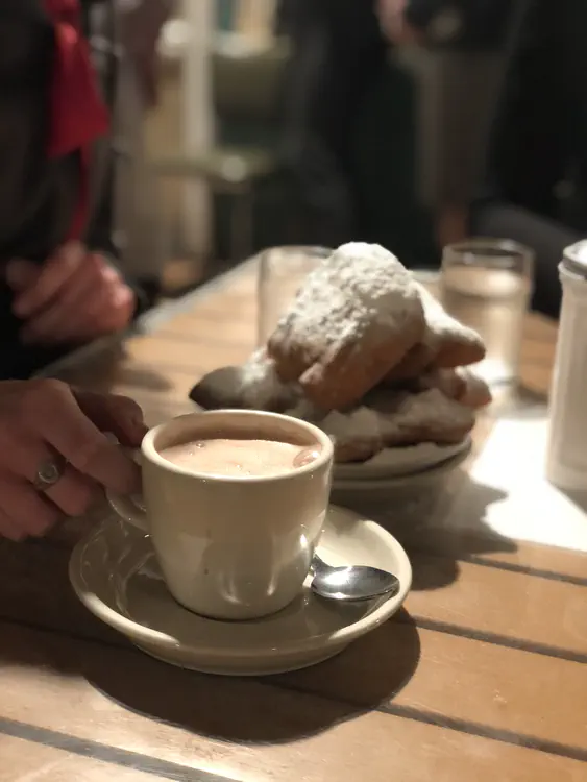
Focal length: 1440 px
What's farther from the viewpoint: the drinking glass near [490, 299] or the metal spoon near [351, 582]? the drinking glass
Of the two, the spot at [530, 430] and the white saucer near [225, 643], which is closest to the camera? the white saucer near [225, 643]
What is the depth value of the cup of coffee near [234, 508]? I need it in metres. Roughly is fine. about 0.61 m
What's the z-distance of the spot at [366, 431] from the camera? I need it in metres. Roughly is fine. about 0.76 m
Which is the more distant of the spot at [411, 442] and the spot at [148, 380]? the spot at [148, 380]
